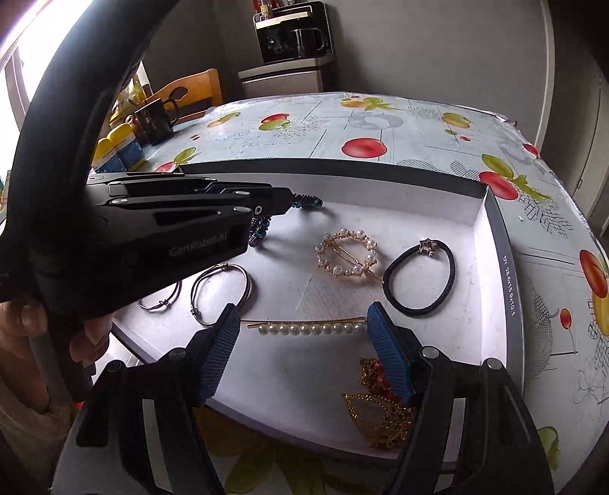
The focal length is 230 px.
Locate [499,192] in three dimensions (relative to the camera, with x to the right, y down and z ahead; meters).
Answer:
(0.205, -0.059, 0.173)

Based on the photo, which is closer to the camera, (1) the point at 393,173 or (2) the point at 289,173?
(1) the point at 393,173

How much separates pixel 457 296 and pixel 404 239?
55 mm

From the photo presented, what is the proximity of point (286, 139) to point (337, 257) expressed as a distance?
0.748ft

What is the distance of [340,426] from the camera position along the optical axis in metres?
0.089

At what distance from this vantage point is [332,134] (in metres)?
0.294

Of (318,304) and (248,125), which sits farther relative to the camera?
(248,125)

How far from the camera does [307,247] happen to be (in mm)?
165

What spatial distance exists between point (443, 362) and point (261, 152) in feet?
0.997

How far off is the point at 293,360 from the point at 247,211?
0.263 feet

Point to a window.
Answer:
(23, 57)

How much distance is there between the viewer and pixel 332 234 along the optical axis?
0.169m

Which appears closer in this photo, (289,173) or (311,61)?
(289,173)

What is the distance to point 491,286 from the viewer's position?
10.6 centimetres

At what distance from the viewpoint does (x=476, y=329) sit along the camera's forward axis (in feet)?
0.339

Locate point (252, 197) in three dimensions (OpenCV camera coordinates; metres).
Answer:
(-0.028, -0.030, 0.129)

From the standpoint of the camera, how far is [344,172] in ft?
0.554

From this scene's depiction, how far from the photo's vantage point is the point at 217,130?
41.6 cm

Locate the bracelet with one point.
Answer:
[308, 201]
